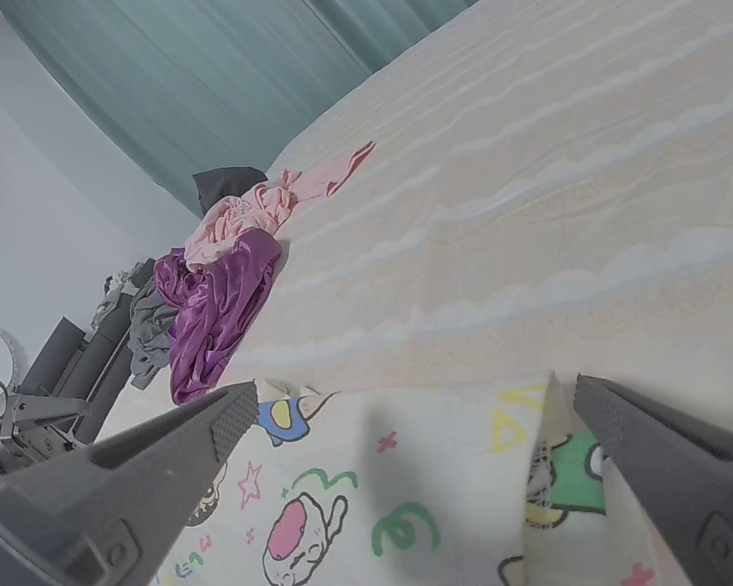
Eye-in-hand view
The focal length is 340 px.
Operator: What is the depth value of the spot at (589, 360)?
a: 10.9 centimetres
b: 36.9 centimetres
c: 20.0 centimetres
Robot: a
Operator: What is the depth value of the spot at (123, 146)?
a: 409.2 centimetres
b: 854.9 centimetres
c: 195.9 centimetres
Robot: c
Operator: What is the depth value of the spot at (200, 300)?
a: 8.7 centimetres
b: 18.8 centimetres
c: 40.6 centimetres
d: 87.6 centimetres
Robot: c
